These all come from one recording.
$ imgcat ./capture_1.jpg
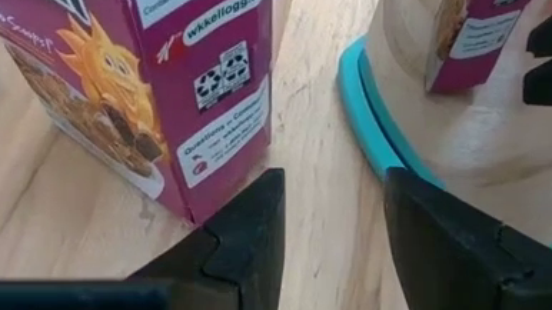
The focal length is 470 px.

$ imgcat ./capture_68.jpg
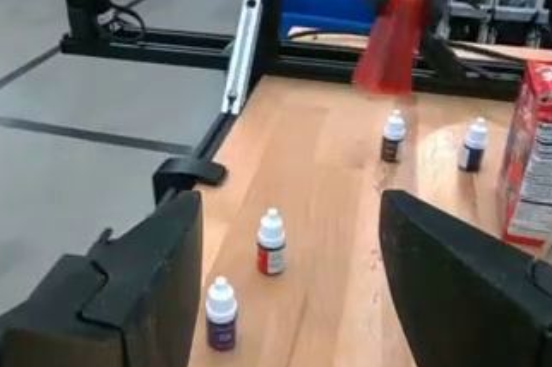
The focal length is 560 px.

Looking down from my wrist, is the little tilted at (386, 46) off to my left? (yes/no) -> no
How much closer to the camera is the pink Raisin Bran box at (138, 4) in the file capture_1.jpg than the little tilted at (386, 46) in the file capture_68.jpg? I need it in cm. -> 10.6cm
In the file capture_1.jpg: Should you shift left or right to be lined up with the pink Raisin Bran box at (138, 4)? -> left
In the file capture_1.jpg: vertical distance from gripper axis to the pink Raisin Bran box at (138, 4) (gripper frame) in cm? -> up: 4.4cm
